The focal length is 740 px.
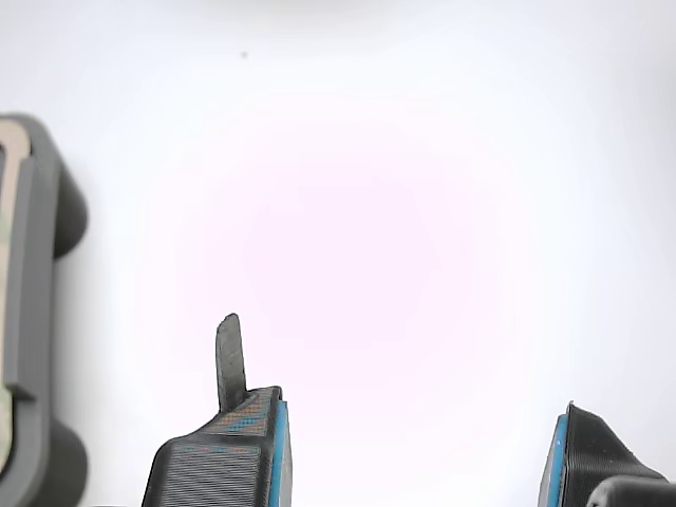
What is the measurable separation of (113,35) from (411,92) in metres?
0.17

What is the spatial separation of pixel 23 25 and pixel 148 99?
120mm

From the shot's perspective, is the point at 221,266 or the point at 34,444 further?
the point at 221,266

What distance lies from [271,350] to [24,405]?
10.7 centimetres

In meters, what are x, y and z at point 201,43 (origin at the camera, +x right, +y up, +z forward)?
(-0.079, 0.120, 0.362)

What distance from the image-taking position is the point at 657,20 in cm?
37.4

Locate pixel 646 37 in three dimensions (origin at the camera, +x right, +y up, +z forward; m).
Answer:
(0.172, 0.135, 0.367)

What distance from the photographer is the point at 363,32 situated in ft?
1.19

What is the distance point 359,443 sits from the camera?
0.28 meters

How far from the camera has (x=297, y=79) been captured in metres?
0.35

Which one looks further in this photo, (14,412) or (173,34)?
(173,34)

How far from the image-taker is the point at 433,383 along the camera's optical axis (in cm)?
28.6

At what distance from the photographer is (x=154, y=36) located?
1.199 ft

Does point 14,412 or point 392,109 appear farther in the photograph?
point 392,109

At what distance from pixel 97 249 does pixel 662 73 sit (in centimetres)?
30.9

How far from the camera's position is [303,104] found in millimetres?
343

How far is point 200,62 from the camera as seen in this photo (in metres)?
0.36

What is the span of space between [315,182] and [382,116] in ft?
0.16

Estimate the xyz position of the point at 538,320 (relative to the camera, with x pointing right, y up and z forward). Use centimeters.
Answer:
(7.9, -2.1, 29.7)

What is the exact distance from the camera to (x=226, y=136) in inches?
13.22

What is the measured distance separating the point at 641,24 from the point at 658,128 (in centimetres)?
7.9
